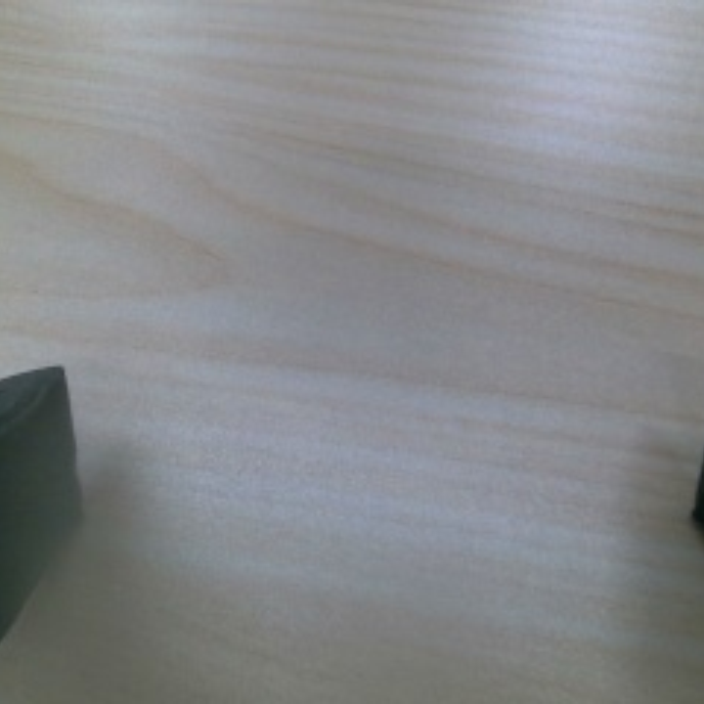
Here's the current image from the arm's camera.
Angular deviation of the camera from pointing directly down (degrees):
26
